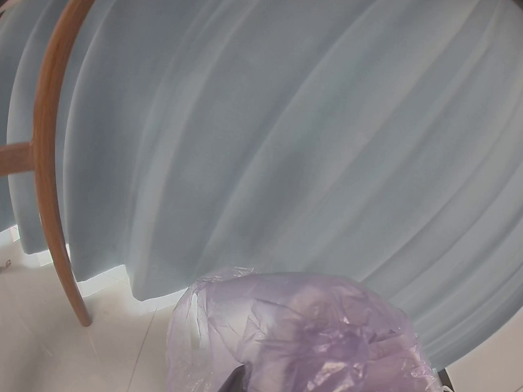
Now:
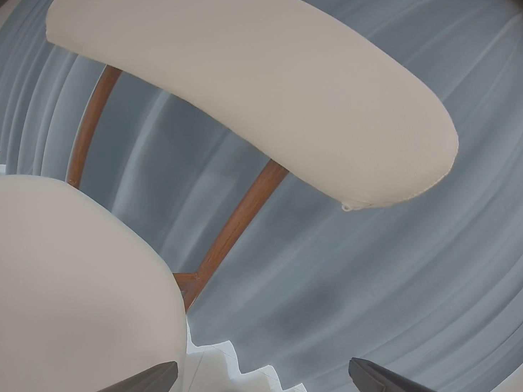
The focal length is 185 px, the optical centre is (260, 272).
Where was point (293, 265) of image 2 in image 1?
[214, 107]
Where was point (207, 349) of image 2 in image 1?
[157, 306]
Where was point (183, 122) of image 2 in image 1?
out of view
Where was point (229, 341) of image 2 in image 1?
[185, 287]
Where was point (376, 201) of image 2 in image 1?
moved
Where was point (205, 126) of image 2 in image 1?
out of view
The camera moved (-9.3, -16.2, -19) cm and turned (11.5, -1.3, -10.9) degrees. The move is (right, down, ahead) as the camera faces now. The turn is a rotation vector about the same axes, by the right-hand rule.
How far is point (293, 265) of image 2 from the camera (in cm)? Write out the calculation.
Match in image 1: (214, 107)
Lens distortion: too large to triangulate
Depth ≈ 41.5 cm
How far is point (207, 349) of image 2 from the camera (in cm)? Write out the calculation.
Match in image 1: (157, 306)
Lens distortion: too large to triangulate
Depth ≈ 66.1 cm
